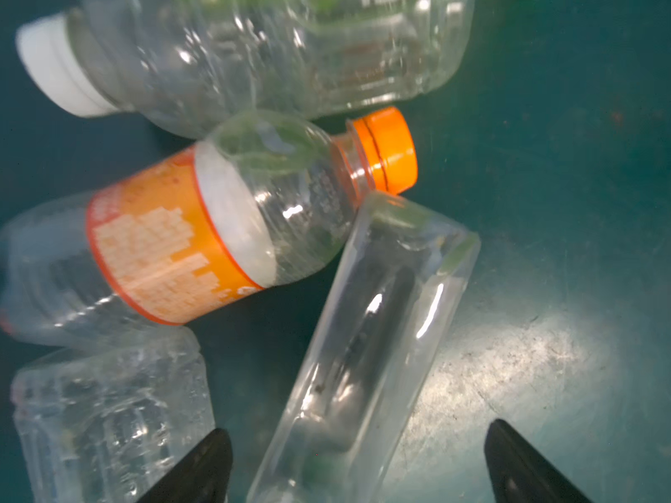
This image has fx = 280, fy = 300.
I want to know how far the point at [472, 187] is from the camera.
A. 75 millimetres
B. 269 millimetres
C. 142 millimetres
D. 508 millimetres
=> C
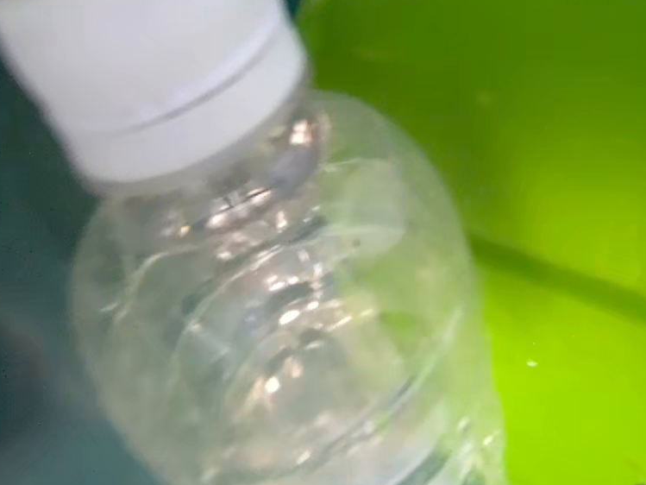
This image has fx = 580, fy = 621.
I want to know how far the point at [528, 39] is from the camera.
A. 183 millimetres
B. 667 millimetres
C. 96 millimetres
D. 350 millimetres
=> C
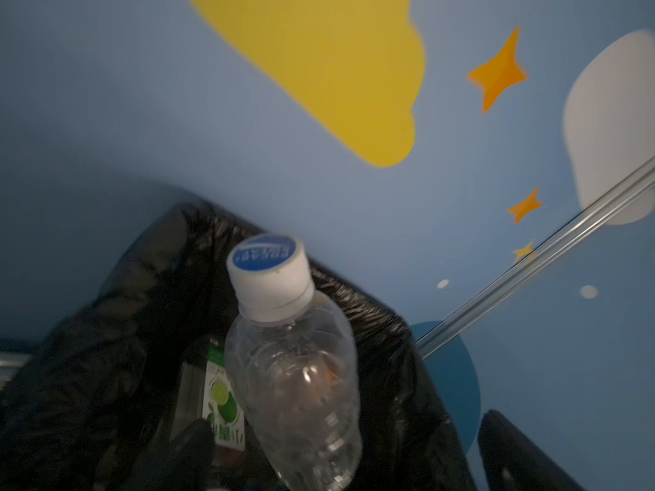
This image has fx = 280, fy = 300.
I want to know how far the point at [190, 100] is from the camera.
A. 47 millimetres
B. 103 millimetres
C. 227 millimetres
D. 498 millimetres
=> C
